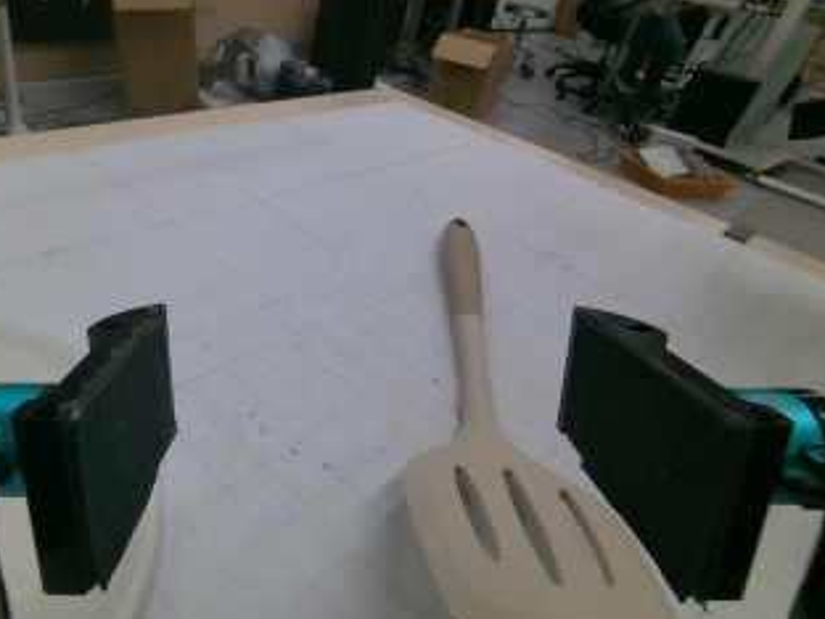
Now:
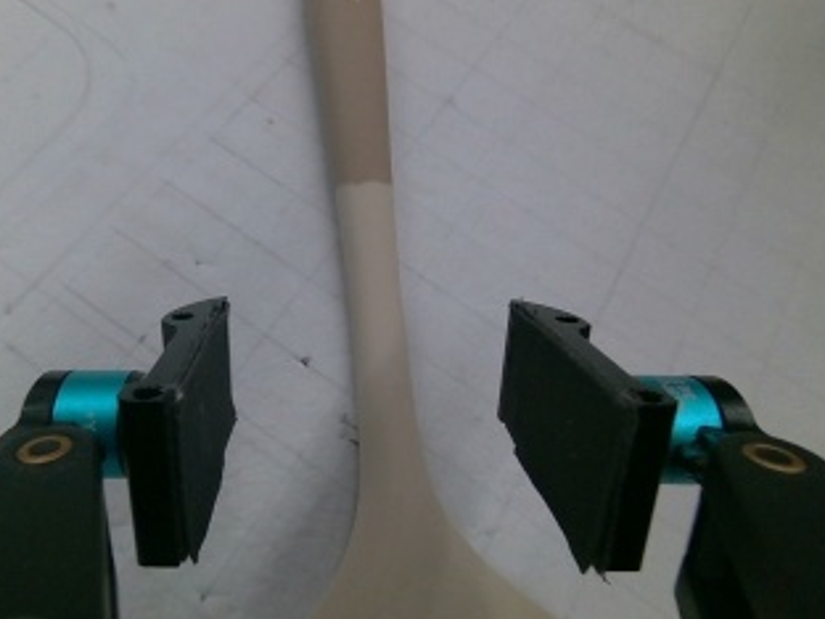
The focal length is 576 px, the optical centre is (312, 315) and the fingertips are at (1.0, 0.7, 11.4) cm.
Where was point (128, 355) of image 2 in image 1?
[349, 359]
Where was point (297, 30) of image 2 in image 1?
[435, 267]
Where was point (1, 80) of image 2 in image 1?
[296, 259]
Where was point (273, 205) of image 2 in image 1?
[421, 322]
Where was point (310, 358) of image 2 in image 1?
[437, 379]
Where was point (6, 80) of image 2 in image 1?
[299, 259]
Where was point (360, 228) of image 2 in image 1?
[466, 336]
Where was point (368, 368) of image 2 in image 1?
[468, 384]
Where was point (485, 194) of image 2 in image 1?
[533, 340]
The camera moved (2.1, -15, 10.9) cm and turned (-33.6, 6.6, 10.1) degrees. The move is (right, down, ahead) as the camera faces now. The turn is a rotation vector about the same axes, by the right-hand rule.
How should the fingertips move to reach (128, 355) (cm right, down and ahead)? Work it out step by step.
Match in image 1: (349, 359)
Lens distortion: small
Corrected for the turn = (349, 359) rotated by (33.6, -6.6, -10.1) degrees = (256, -8)
Disparity in y = -8 - 355 = -363 px
Pixels from centre = -8 - 315 = -323 px
Depth = (focal length · move down - pixels from centre · move ahead) / disparity = (576 · (-15) - (-323) · 10.9) / (-363) = (-8640 - (-3520.7)) / (-363) = -5119.3 / (-363) = 14.1 cm
Right of the camera = (x - centre x) · depth / focal length = (128 - 312) · 14.1 / 576 = -4.5 cm
Down from the camera = (y - centre y) · depth / focal length = (355 - 315) · 14.1 / 576 = 1.0 cm
Offset = (right, down, depth) - fingertips = (-4.5, 1.0, 14.1) - (1.0, 0.7, 11.4) = (-5.5, 0.3, 2.7) cm
Is that point where the fingertips would close? no
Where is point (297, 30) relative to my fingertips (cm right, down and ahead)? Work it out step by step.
Match in image 1: (435, 267)
Lens distortion: small
Corrected for the turn = (435, 267) rotated by (33.6, -6.6, -10.1) degrees = (341, -157)
Disparity in y = -157 - 30 = -187 px
Pixels from centre = -157 - 315 = -472 px
Depth = (focal length · move down - pixels from centre · move ahead) / disparity = (576 · (-15) - (-472) · 10.9) / (-187) = (-8640 - (-5144.8)) / (-187) = -3495.2 / (-187) = 18.7 cm
Right of the camera = (x - centre x) · depth / focal length = (297 - 312) · 18.7 / 576 = -0.5 cm
Down from the camera = (y - centre y) · depth / focal length = (30 - 315) · 18.7 / 576 = -9.3 cm
Offset = (right, down, depth) - fingertips = (-0.5, -9.3, 18.7) - (1.0, 0.7, 11.4) = (-1.5, -10.0, 7.3) cm
Is that point where the fingertips would close? no
